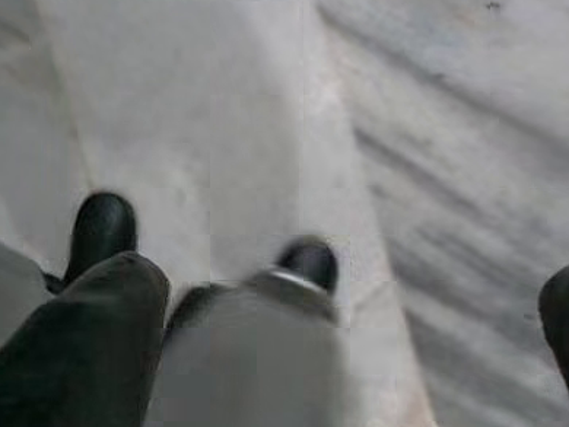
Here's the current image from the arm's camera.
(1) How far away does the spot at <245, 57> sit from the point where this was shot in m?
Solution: 0.620 meters.
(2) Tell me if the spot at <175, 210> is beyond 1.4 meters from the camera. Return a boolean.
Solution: False
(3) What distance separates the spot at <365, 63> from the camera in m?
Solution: 0.610 meters.
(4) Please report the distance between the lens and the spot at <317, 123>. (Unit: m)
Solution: 0.613 meters.
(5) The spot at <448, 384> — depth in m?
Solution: 0.591 meters.
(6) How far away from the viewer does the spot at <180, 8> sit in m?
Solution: 0.627 meters.
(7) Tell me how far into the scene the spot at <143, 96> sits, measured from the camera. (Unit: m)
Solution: 0.629 meters.
